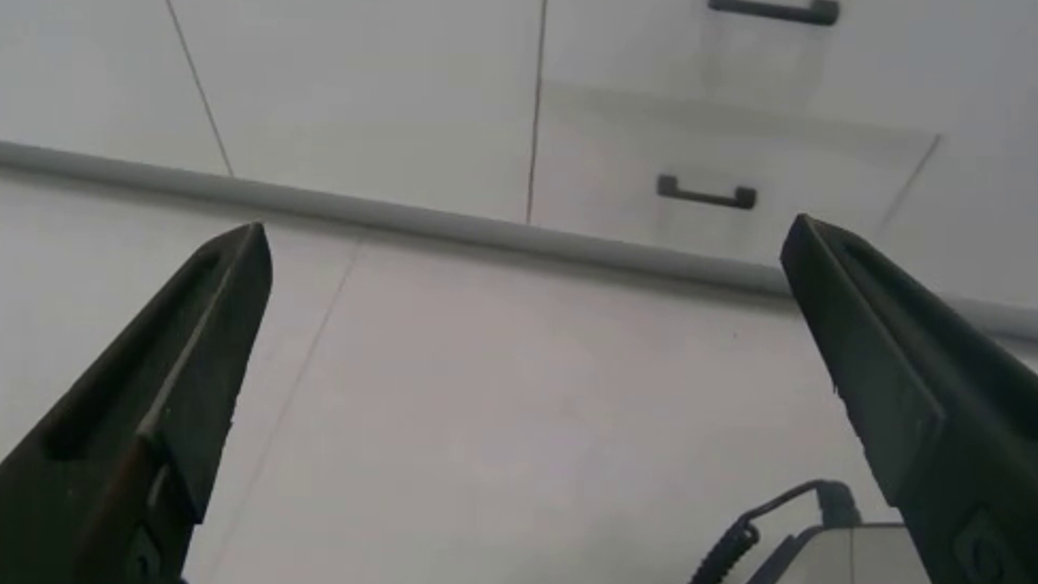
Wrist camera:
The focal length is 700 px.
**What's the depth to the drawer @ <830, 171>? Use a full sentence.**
The drawer @ <830, 171> is at a depth of 67.8cm.

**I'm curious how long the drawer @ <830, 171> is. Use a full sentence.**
Based on the photo, the length of the drawer @ <830, 171> is estimated at 36.2cm.

